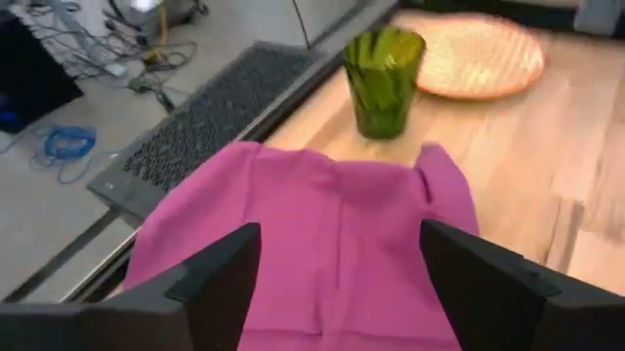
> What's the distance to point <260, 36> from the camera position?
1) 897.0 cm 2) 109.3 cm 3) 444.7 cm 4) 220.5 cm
4
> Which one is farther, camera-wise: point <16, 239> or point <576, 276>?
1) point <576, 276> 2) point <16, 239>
2
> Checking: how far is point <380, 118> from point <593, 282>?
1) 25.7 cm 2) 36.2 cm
1
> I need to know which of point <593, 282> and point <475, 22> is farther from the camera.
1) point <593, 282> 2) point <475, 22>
2
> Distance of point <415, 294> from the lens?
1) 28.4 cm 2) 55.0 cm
1
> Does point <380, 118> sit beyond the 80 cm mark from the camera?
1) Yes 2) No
2
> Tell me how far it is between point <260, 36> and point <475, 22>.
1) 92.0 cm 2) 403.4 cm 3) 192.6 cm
3
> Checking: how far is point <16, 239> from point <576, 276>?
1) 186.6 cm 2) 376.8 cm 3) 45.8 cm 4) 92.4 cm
1
